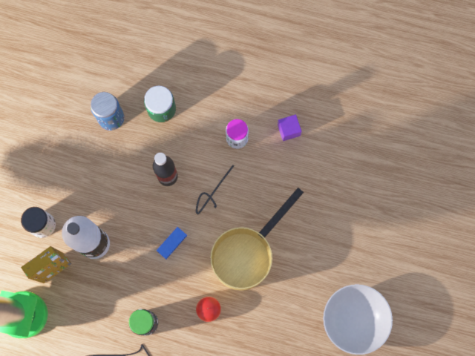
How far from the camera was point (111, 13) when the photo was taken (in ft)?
7.95

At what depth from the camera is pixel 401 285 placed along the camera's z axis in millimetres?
2253

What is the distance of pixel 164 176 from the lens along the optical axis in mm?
2184

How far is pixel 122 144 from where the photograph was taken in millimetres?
2338

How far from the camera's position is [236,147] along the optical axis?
2321 mm

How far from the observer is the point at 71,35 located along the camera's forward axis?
94.88 inches

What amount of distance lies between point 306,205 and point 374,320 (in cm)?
37.7

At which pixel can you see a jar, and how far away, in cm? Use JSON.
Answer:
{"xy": [237, 133], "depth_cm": 223.7}

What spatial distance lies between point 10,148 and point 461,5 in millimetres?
1435

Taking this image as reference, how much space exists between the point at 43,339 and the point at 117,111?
67.5cm

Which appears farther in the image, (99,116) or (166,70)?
(166,70)

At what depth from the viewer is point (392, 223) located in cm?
229.0

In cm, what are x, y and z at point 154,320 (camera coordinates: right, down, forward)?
(-22.5, 38.3, 212.8)

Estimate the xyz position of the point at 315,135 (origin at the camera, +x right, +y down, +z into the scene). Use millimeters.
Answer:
(230, -127, 2345)

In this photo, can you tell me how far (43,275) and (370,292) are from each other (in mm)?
906

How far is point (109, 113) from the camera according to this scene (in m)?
2.21

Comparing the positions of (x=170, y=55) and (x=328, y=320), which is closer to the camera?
(x=328, y=320)
